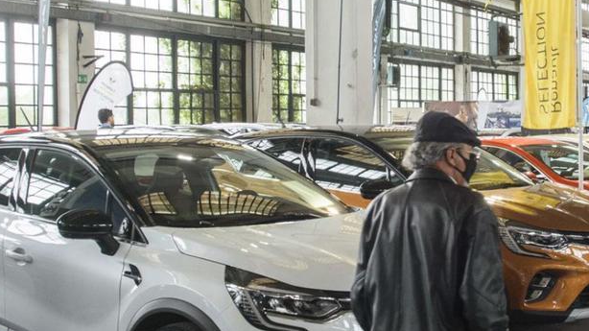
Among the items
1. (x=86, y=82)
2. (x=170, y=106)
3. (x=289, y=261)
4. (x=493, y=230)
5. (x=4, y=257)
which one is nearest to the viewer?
(x=493, y=230)

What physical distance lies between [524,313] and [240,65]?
2294cm

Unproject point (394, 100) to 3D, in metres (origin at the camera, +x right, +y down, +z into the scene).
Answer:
(3.67, -2.39, 34.35)

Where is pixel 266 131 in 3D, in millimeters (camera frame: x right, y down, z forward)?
(-226, -274, 7757)

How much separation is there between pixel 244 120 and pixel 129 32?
5.14 metres

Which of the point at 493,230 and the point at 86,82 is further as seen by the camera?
the point at 86,82

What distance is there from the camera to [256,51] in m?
28.6

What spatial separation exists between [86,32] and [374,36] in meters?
6.92

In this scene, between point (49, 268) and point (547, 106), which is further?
point (547, 106)

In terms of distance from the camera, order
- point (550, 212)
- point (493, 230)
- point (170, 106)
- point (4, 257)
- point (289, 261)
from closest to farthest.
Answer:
point (493, 230) → point (289, 261) → point (4, 257) → point (550, 212) → point (170, 106)

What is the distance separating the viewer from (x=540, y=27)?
10618 mm

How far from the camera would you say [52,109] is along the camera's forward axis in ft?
75.3

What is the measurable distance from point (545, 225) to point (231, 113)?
22647mm

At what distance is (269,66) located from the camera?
1136 inches

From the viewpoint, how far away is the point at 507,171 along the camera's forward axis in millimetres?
8057

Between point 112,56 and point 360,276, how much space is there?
73.2 feet

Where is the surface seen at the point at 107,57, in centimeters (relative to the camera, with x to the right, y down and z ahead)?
(-466, -273, 2437)

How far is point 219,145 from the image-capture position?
5.65m

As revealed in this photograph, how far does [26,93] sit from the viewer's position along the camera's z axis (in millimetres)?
23602

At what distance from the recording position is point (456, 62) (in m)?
37.2

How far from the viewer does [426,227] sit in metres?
2.87

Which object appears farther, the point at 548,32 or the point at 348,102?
the point at 348,102

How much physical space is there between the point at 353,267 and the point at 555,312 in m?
2.56
